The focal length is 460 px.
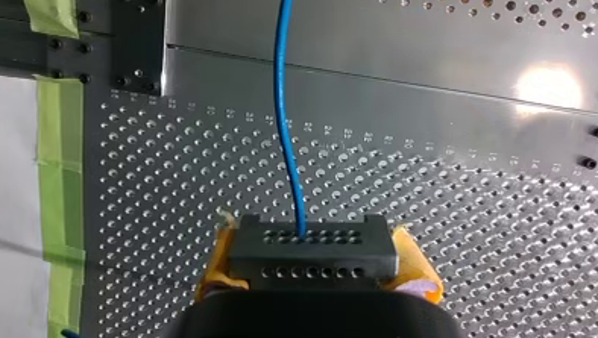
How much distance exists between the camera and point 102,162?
49.3 cm

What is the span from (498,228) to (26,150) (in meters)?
0.503

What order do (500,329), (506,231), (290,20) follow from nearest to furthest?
1. (290,20)
2. (506,231)
3. (500,329)

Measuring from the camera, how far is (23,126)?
494 mm

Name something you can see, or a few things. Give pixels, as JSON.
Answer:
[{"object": "dark connector", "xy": [316, 249]}]

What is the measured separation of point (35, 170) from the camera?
1.660 feet

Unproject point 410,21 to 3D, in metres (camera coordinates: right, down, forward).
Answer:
(0.101, -0.133, 0.415)

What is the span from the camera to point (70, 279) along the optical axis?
21.23 inches

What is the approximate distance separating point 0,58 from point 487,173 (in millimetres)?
509

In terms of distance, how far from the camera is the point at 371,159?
45.4 centimetres

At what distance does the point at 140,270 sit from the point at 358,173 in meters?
0.274

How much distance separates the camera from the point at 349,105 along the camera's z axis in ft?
1.452

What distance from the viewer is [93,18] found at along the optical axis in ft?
1.485

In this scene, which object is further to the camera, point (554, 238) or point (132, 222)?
point (132, 222)

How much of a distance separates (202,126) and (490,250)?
32.0 cm

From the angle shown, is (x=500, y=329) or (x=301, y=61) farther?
(x=500, y=329)

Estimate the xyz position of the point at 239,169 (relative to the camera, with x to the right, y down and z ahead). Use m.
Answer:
(-0.062, 0.000, 0.474)

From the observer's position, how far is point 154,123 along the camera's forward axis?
475 mm
